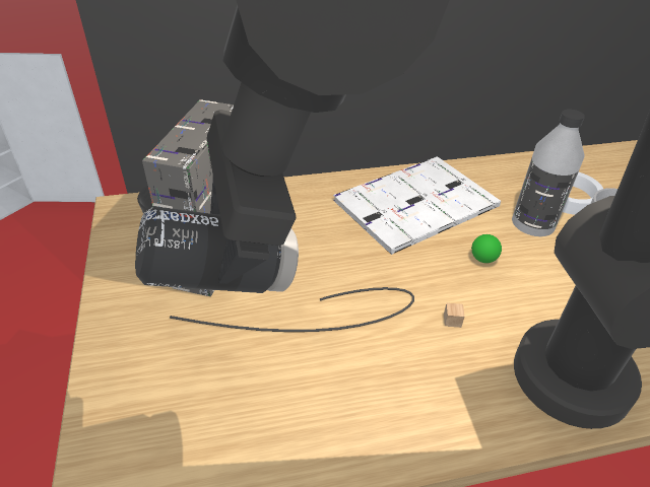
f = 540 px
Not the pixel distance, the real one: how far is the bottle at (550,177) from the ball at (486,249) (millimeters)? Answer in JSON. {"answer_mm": 141}
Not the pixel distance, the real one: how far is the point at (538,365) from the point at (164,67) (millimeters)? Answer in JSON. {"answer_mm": 903}
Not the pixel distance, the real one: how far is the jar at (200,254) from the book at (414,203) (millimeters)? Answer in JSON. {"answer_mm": 553}
